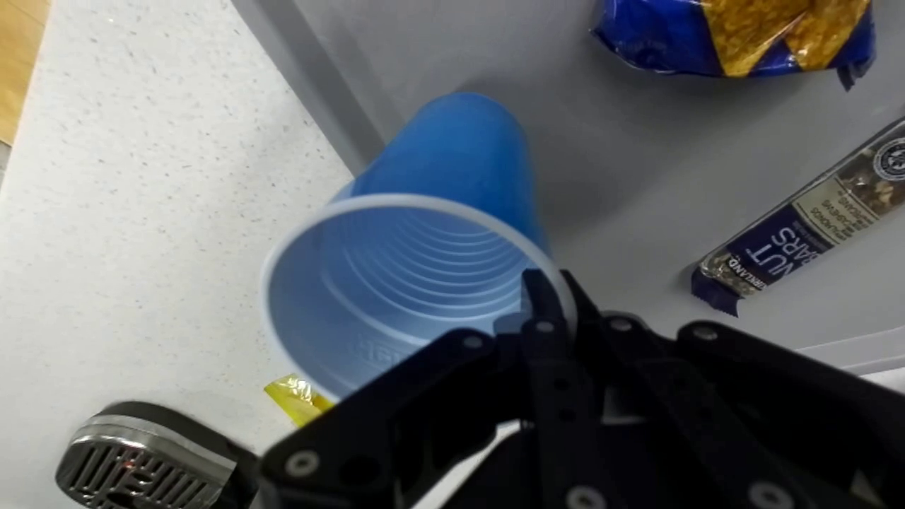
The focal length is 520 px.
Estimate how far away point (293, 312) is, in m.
0.173
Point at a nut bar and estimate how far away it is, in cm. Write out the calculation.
Position in the image: (792, 237)
Endpoints: (792, 196), (830, 249)
Apparent size = √((830 - 792)² + (249 - 196)²) = 65 px
Real size ≈ 3.4 cm
Depth = focal length · real size / apparent size = 520 · 3.4 / 65 = 27.2 cm
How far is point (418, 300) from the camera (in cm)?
21.1
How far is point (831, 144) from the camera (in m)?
0.261
